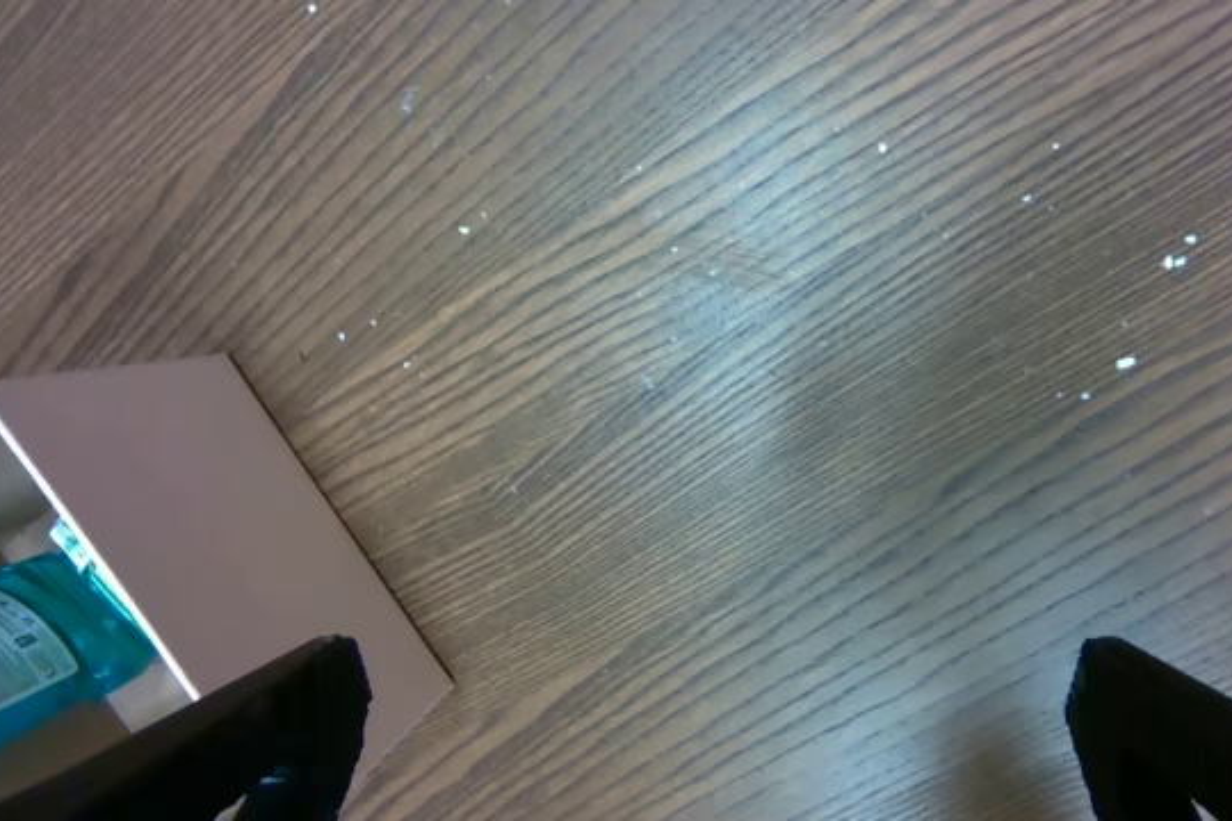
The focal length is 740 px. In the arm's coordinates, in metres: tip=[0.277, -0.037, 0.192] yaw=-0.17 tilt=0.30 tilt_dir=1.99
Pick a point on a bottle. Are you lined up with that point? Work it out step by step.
Bottle: pixel (67, 646)
Spot straight below the gripper: (797, 408)
Offset right in the picture ≈ -0.321 m
Offset up in the picture ≈ -0.115 m
Picture right, in the arm's axes = (cos(yaw), sin(yaw)) = (cos(-0.17), sin(-0.17)) = (0.986, -0.169)
Picture up, in the arm's axes = (-sin(yaw), cos(yaw)) = (0.169, 0.986)
Move = offset right × picture right + offset up × picture up = -0.321 × (0.986, -0.169) + (-0.115) × (0.169, 0.986) = (-0.336, -0.059) m
New position = tip + move = (0.277, -0.037) + (-0.336, -0.059) = (-0.059, -0.096) m
Length of the move = √((-0.336)² + (-0.059)²) = 0.341 m
Lined up (within 0.02 m)? 0.341 ≥ 0.02, so no
